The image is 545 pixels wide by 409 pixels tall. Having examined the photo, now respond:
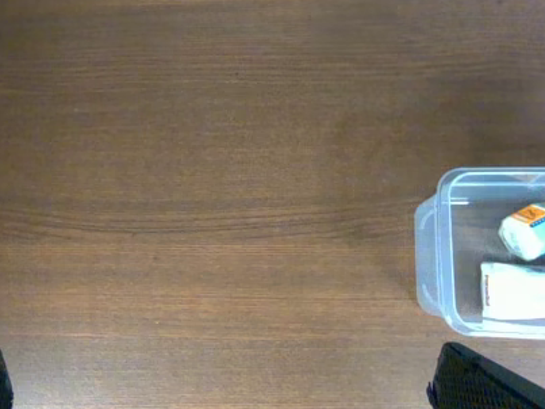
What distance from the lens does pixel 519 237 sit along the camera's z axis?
428 mm

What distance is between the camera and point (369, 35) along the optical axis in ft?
1.652

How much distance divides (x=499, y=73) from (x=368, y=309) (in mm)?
289

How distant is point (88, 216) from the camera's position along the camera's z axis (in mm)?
463

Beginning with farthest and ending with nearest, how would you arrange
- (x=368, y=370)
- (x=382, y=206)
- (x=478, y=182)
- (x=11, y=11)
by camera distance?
(x=11, y=11) → (x=382, y=206) → (x=368, y=370) → (x=478, y=182)

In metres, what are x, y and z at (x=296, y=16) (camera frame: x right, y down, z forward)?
(0.026, -0.212, 0.507)

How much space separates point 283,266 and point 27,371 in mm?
291

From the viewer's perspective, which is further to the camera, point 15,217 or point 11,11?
point 11,11

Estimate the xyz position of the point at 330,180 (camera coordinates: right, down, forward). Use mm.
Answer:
(60, -25, 473)

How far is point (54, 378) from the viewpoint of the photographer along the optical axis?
43.2 centimetres

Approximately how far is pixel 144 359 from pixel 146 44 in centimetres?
35.1

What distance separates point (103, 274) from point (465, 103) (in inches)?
16.80

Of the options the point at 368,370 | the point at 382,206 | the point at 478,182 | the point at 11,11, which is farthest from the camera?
the point at 11,11

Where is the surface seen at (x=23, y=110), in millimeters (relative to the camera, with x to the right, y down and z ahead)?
(-289, -110, 484)

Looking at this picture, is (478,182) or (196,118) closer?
(478,182)

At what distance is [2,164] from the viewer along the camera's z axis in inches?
18.58

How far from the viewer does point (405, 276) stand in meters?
0.457

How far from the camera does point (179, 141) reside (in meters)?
0.479

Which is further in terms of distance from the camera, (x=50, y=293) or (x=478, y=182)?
(x=50, y=293)

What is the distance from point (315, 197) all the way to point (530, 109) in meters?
0.244

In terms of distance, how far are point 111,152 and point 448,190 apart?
34.1 centimetres

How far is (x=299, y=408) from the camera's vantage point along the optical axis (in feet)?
1.418

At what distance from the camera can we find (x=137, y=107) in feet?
1.593
